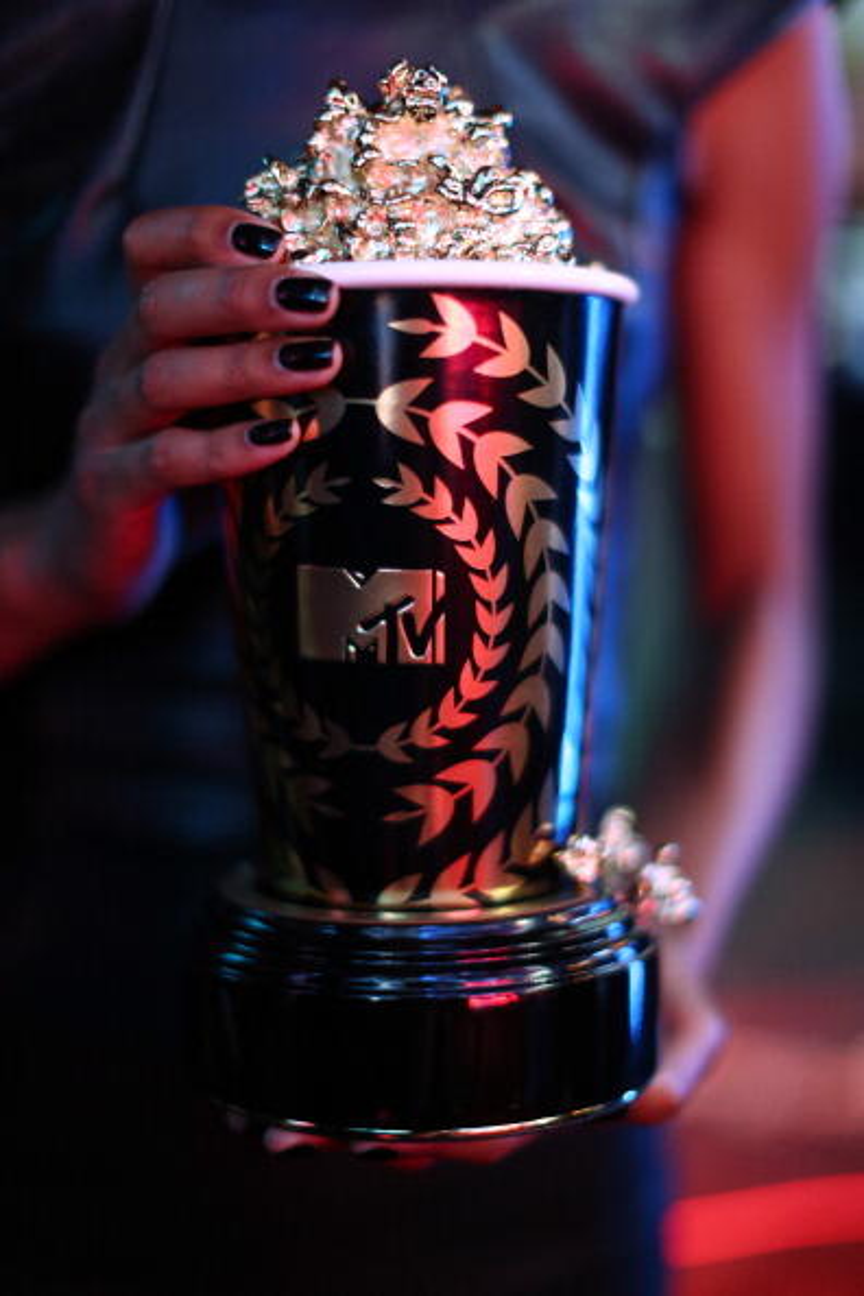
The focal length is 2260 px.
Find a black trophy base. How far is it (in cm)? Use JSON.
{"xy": [428, 1015], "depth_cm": 60.6}
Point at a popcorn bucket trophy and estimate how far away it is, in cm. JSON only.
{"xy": [433, 725], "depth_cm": 61.2}
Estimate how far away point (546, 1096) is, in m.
0.62
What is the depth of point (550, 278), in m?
0.60
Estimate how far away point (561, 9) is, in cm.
81.0
